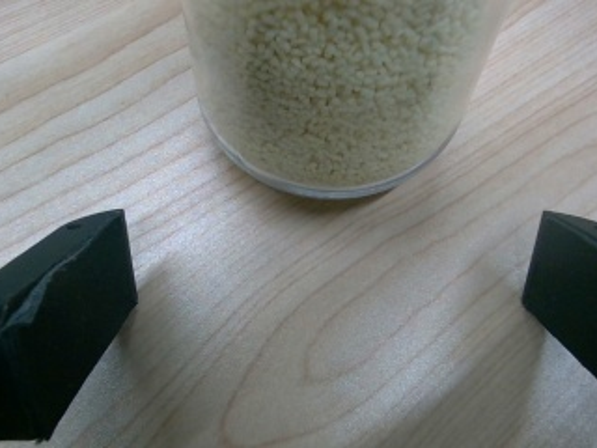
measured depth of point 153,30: 5.8 inches
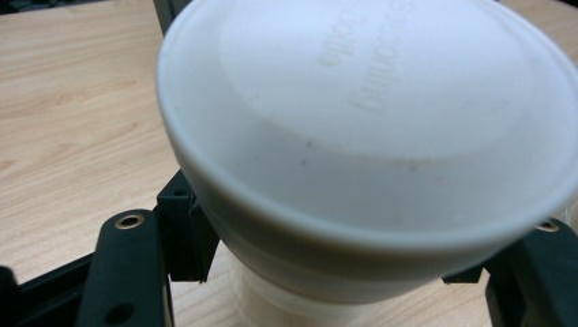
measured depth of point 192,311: 5.6 inches
